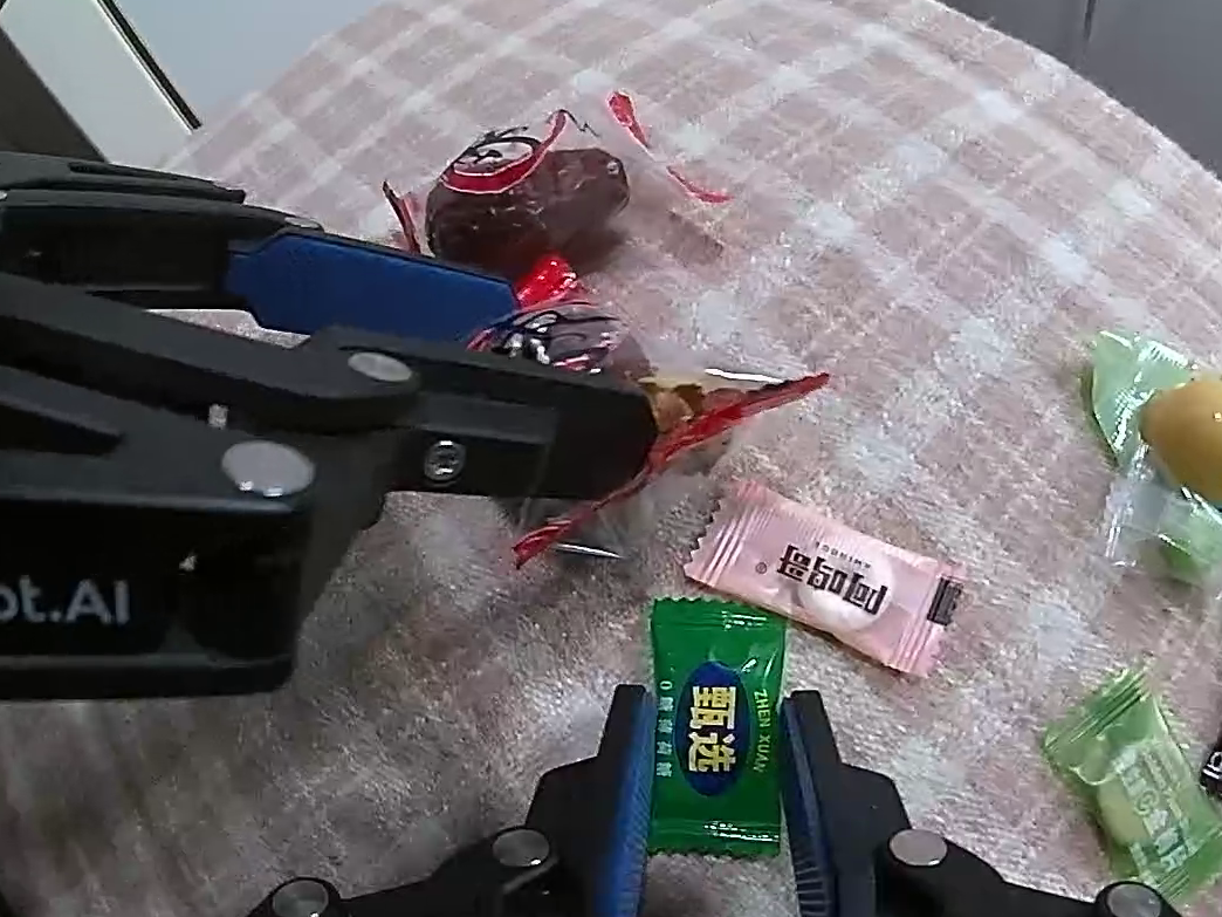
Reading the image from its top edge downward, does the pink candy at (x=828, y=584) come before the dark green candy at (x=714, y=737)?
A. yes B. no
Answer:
A
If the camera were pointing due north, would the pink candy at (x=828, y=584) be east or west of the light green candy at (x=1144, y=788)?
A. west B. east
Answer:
A
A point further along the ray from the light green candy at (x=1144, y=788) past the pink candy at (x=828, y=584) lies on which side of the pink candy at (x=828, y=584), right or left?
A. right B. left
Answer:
B
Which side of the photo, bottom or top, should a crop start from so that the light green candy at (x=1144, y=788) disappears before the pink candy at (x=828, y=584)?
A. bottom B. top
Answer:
A
